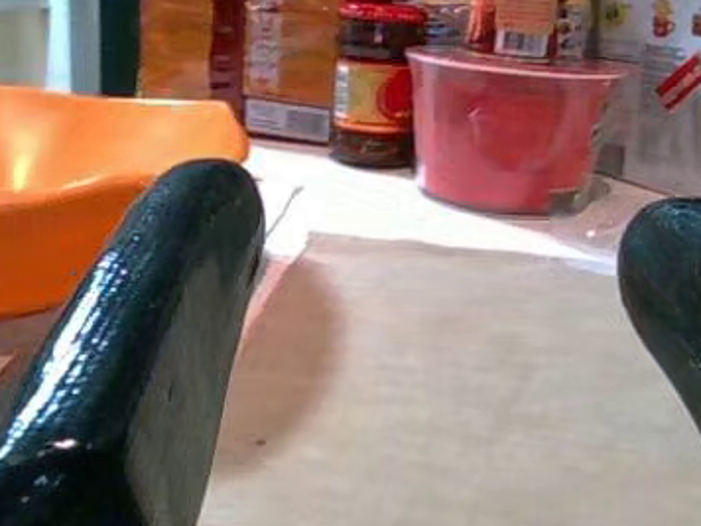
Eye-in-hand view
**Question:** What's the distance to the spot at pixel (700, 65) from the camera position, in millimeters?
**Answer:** 475 millimeters

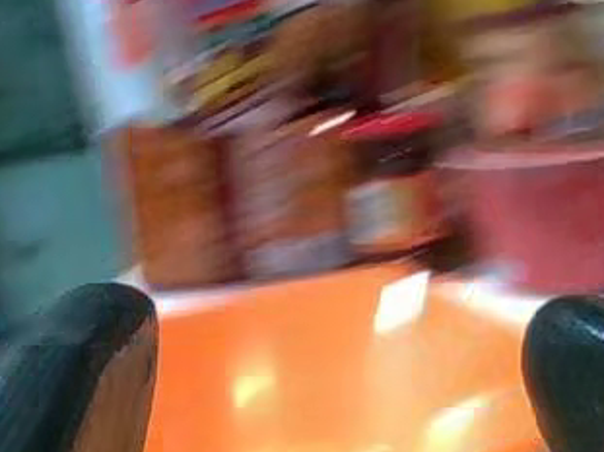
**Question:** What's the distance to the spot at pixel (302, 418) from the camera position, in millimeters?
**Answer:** 316 millimeters

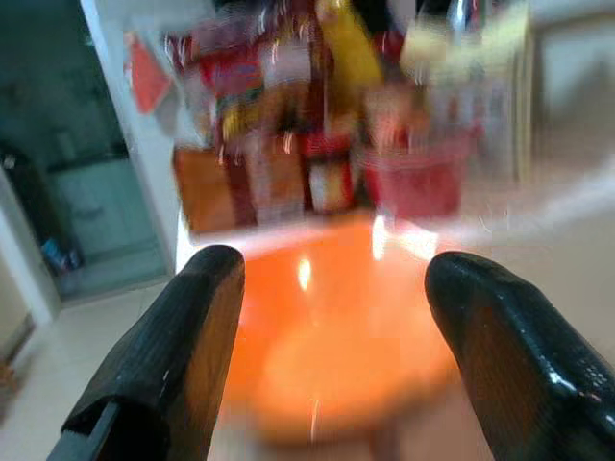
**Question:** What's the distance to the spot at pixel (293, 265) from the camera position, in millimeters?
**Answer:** 321 millimeters

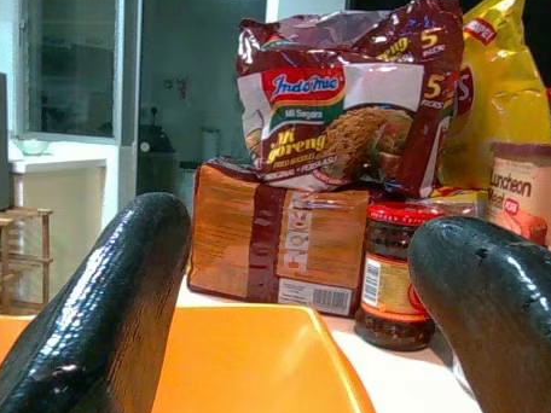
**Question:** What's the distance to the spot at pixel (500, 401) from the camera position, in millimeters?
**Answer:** 77 millimeters

